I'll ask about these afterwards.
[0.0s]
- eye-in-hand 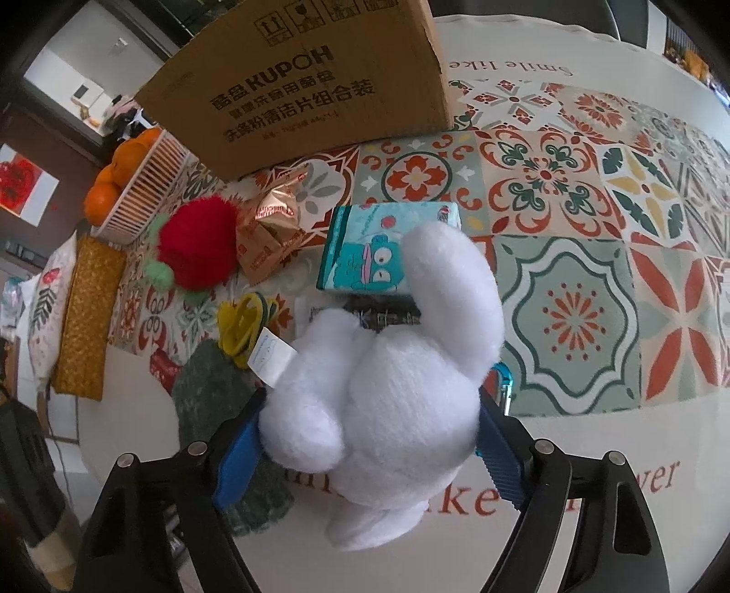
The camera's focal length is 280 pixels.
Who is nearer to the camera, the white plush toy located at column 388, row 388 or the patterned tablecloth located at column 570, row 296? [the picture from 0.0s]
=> the white plush toy
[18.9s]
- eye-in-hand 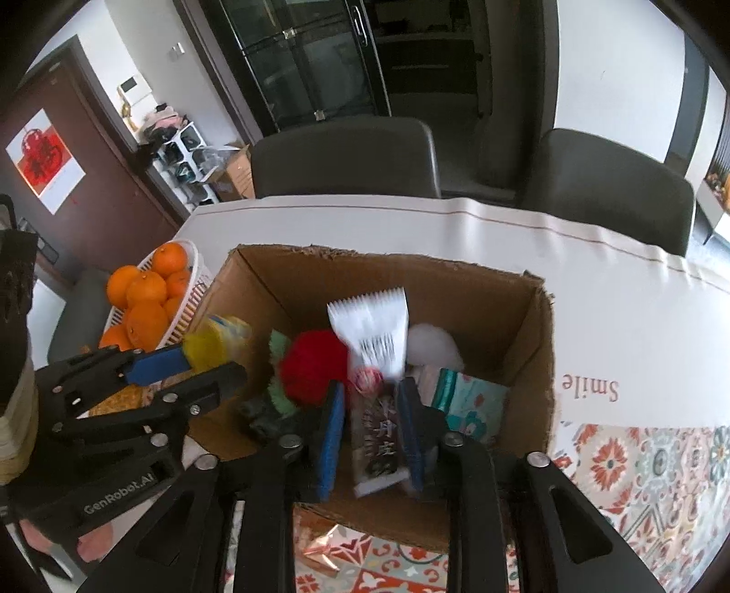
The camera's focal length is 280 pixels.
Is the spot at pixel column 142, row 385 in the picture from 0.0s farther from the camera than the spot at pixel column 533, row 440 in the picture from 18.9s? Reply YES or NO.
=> YES
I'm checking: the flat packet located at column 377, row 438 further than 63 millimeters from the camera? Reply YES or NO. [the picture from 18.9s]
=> YES
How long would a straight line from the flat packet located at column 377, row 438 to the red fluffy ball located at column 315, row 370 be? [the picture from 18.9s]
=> 102 millimeters
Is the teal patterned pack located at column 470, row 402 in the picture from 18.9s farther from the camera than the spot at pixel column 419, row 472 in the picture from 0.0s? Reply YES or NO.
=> YES
